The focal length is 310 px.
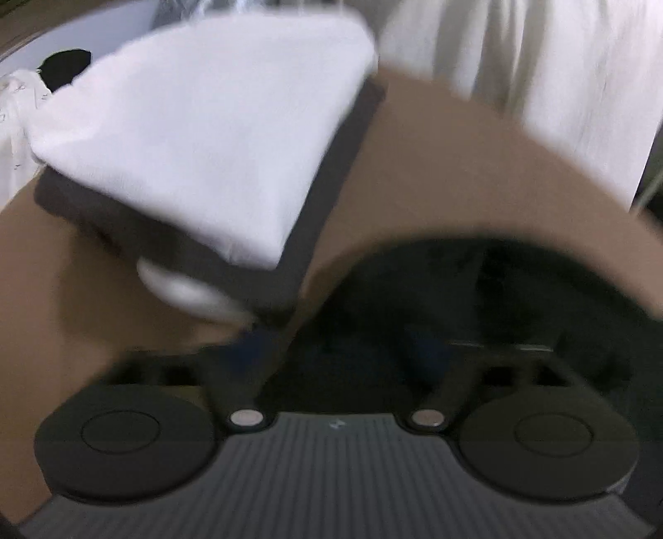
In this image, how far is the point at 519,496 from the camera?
3.7 cm

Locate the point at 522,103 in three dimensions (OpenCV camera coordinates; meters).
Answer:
(0.447, -0.410, 0.565)

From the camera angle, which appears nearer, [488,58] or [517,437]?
[517,437]

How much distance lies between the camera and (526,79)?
524mm

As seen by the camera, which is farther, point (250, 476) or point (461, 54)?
point (461, 54)

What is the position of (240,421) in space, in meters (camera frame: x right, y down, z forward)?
(-0.022, 0.033, 0.063)

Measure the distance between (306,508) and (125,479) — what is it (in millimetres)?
35

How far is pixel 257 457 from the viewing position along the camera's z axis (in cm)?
5.2

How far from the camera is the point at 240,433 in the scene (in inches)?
2.38

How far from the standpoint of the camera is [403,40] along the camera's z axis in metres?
0.663

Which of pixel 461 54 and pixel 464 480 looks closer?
pixel 464 480

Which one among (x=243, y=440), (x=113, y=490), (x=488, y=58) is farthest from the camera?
(x=488, y=58)

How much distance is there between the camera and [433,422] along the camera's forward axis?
6.2 centimetres

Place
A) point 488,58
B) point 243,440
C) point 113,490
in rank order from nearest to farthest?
point 113,490 → point 243,440 → point 488,58

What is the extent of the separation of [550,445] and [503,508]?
0.020 meters

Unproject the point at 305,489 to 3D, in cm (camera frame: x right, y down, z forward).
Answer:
(-0.5, 3.8, 4.5)

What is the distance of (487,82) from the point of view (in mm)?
615

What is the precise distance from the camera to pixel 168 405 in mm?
63

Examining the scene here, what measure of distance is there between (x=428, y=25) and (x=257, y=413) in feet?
3.020

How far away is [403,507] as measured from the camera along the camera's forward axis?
4.1 cm

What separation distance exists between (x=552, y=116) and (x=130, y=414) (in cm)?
85.6

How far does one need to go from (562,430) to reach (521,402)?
0.015 metres

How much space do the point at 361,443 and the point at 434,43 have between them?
0.913 metres
